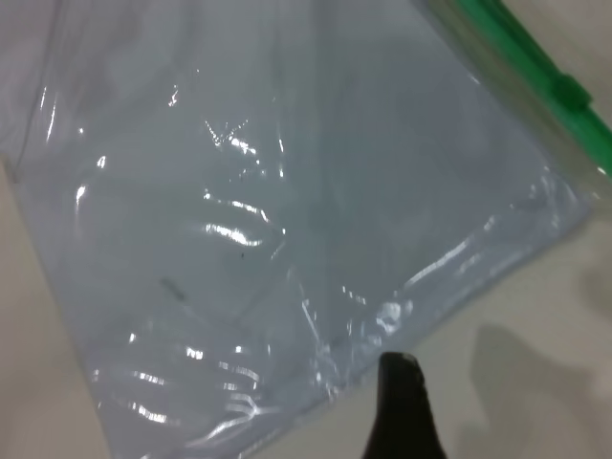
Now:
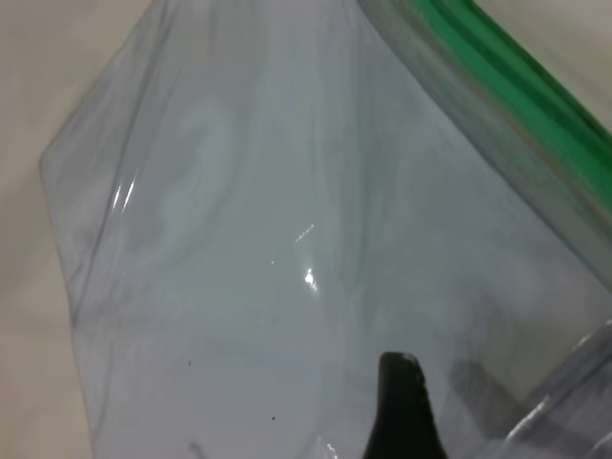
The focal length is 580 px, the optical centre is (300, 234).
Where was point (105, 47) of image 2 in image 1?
out of view
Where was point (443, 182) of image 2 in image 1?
[376, 69]
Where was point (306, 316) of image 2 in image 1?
[261, 177]
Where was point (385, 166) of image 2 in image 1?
[328, 55]
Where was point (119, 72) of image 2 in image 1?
out of view
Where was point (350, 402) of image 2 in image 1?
[302, 238]
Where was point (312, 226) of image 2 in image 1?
[262, 103]
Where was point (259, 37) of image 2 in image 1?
out of view
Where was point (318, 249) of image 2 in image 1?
[270, 122]
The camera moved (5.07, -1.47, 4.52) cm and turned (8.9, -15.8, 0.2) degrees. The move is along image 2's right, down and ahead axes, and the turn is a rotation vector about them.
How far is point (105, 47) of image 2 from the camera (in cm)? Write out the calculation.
Same point in image 1: out of view, so can't triangulate
Estimated depth ≈ 35.4 cm
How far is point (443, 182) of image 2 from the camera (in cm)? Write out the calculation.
Same point in image 1: (376, 69)
Lens distortion: small
With the camera's turn undone = (376, 69) rotated by (-8.9, 15.8, -0.2) degrees = (544, 154)
Shift in x = 544 − 443 = 101 px
Pixels from centre = 544 − 300 = 244 px
Depth = (focal length × move right − pixels from centre × move ahead) / shift = (580 × 5.07 − 244 × 4.52) / 101 = (2940.6 − 1102.88) / 101 = 1837.72 / 101 = 18.2 cm
